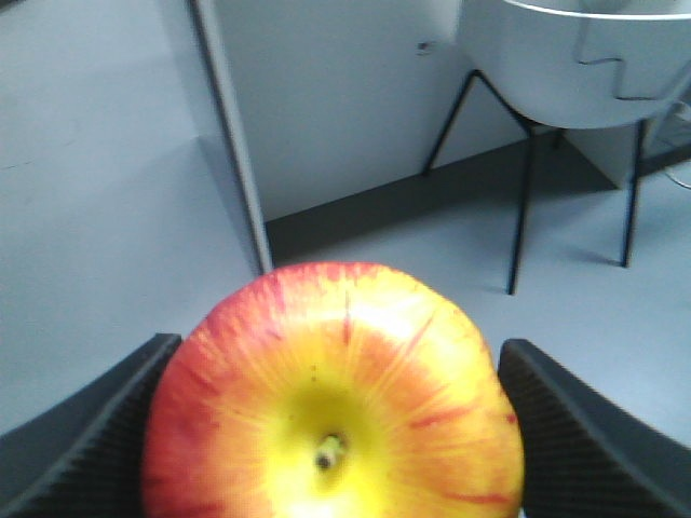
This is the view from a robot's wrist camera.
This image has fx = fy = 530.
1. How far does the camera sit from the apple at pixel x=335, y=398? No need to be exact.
0.10 m.
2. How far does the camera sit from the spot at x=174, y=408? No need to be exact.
0.10 m.
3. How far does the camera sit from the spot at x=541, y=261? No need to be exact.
1.55 m.
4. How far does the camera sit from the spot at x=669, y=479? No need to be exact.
0.07 m.
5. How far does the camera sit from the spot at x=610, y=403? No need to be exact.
0.09 m.
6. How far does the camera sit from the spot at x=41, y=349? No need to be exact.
1.36 m.
